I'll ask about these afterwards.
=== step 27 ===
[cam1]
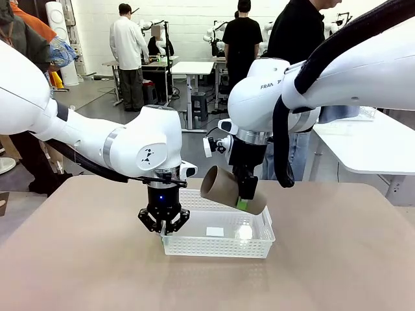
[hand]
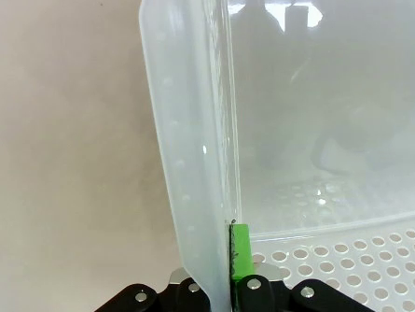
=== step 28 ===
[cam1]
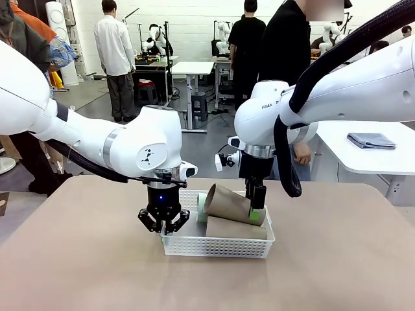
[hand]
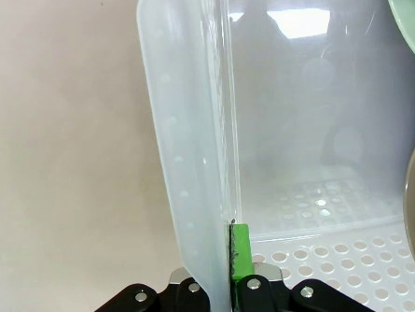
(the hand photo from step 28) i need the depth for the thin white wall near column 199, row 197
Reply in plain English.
8.2 centimetres, roughly.

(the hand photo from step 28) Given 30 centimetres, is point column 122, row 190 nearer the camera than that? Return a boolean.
true

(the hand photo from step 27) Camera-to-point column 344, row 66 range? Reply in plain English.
Around 15.3 centimetres.

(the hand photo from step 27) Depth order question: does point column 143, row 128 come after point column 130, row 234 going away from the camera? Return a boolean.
false

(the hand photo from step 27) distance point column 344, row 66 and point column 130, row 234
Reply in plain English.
I get 16.0 centimetres.

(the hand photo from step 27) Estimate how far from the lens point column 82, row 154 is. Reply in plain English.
18.3 centimetres, roughly.

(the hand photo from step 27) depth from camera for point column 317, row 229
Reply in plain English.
It's 19.9 centimetres away.

